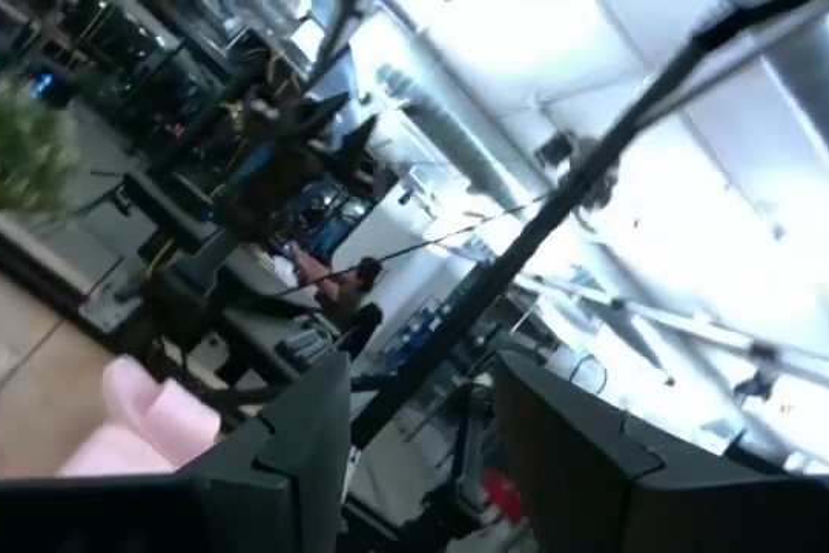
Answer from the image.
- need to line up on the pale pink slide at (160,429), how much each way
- Correction is 0.222 m to the left and 0.243 m down.
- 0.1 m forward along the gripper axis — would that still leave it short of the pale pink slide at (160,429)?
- yes
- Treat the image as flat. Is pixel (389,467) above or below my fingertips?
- Pixel (389,467) appears below the fingertips in the image.
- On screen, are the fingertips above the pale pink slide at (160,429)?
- Yes.
